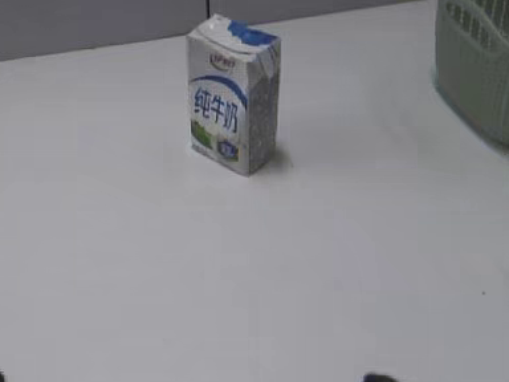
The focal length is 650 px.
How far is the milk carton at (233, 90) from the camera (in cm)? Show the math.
True size ≈ 11.2 cm
Edges: (233, 20), (233, 170)
Apparent size = 170 - 20 = 150 px
Distance from the camera = focal length · true size / apparent size = 650 · 11.2 / 150 = 48.5 cm
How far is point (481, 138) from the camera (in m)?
0.53
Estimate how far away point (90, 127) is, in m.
0.58
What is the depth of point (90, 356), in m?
0.41
